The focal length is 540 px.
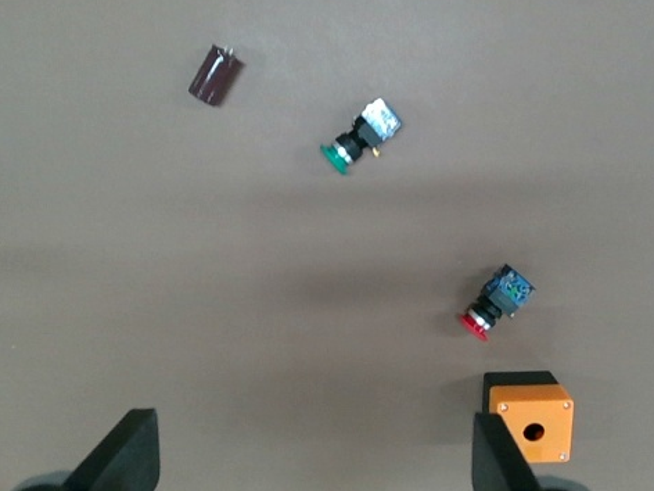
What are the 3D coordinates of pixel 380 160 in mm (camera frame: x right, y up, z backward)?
(54, 87, -540)

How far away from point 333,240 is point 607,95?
12.27 inches

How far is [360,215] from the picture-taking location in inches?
21.91

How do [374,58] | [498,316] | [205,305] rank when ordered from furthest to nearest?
[205,305]
[498,316]
[374,58]

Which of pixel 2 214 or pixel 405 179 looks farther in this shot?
pixel 2 214

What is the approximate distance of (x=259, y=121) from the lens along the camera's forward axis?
538 millimetres

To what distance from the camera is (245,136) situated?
1.782 feet

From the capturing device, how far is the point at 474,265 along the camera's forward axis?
56.3 cm

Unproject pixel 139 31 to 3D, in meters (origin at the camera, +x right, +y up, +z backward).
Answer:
(-0.183, 0.209, -0.523)

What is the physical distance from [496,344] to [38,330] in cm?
50.7

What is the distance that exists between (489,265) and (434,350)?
11.2 cm

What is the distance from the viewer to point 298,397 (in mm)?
614

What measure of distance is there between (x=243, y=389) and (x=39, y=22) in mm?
431

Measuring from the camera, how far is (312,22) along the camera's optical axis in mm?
511

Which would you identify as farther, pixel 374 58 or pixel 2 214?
pixel 2 214

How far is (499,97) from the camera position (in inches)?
20.38

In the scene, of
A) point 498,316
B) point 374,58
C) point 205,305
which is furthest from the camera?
point 205,305

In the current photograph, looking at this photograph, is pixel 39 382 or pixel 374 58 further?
pixel 39 382

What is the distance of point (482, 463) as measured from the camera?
14.0 centimetres

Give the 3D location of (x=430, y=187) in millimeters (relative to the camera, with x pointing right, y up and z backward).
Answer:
(106, 59, -545)

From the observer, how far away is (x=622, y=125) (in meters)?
0.52

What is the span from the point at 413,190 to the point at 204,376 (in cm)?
31.1

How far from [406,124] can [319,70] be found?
101 millimetres
